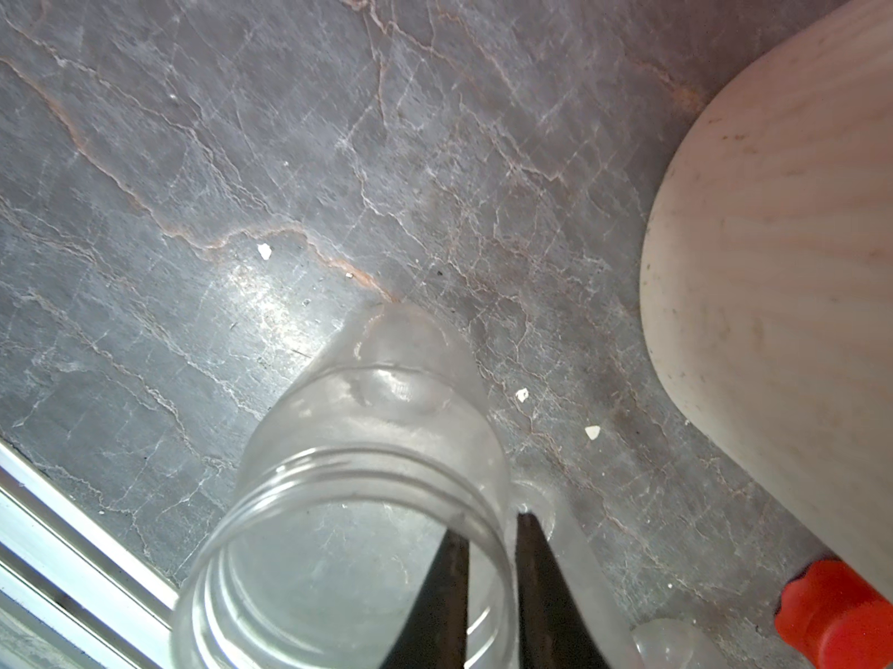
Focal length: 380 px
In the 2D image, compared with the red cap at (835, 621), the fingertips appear higher.
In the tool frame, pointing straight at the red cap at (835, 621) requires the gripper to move down.
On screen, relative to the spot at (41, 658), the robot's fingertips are higher.
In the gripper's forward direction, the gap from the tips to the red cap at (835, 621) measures 0.075 m.
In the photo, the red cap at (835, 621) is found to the right of the gripper.
